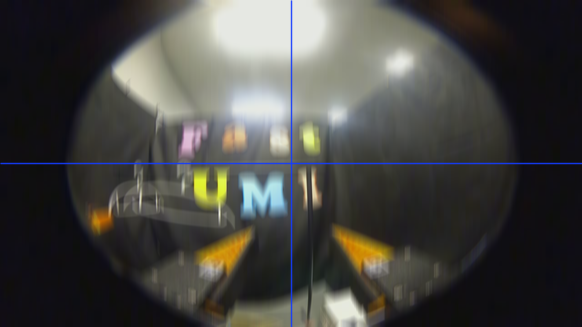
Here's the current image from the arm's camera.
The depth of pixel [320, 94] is two hundred forty-six centimetres.
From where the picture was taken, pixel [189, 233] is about seventy-six centimetres away.
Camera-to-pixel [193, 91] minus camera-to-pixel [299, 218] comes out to seventy-five centimetres.
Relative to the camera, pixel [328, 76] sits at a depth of one hundred ninety-eight centimetres.
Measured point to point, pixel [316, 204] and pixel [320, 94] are two hundred forty centimetres apart.
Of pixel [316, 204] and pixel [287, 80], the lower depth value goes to pixel [316, 204].
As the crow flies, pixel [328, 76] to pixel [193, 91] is two hundred thirty-six centimetres.
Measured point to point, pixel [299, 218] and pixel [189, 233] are eighty-four centimetres apart.
